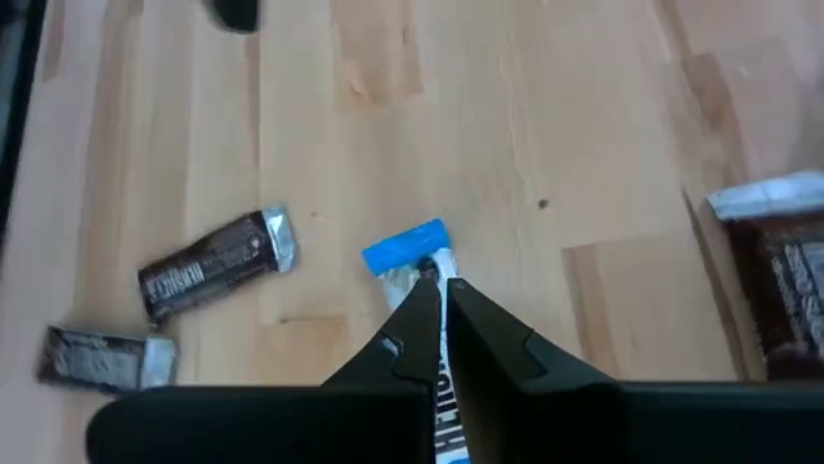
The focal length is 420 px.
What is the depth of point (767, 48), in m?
0.147
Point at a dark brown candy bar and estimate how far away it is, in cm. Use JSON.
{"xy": [247, 250], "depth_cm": 18.7}
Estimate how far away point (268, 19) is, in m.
0.231
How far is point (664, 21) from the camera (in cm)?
16.1
